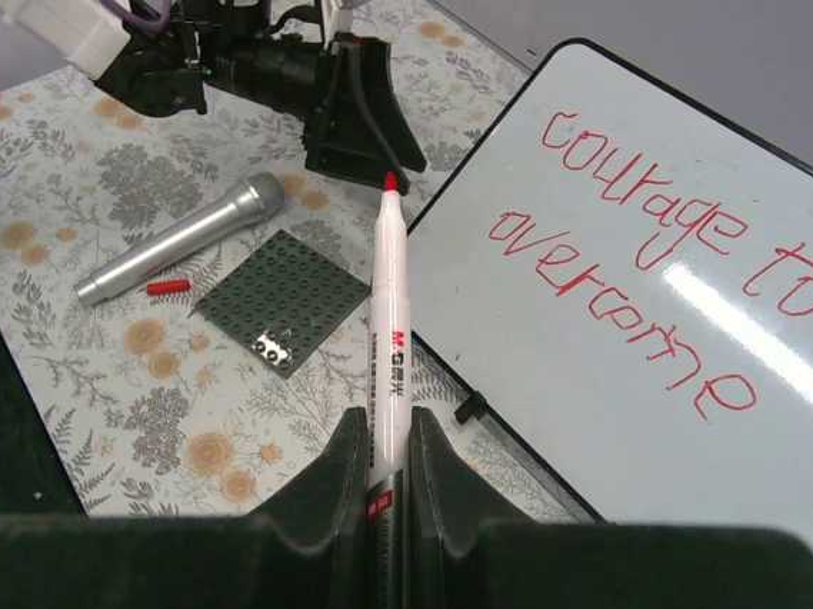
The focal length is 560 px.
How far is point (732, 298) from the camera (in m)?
0.418
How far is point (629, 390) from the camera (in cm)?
44.3
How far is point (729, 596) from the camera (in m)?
0.029
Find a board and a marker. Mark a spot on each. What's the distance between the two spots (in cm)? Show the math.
Board: at (629, 270), depth ~ 45.2 cm
Marker: at (390, 318), depth ~ 13.0 cm
Difference across the image ~ 19.6 cm
Depth difference = 45.2 - 13.0 = 32.2 cm
Straight-line distance = sqrt(difference across the image**2 + depth difference**2) = sqrt(19.6**2 + 32.2**2) = 37.7 cm
